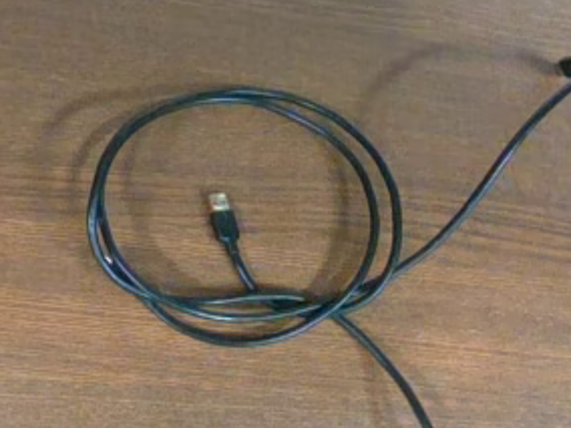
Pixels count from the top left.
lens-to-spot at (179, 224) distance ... 41.1 cm
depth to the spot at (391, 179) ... 46.1 cm
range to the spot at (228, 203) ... 42.5 cm
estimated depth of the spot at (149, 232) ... 40.3 cm
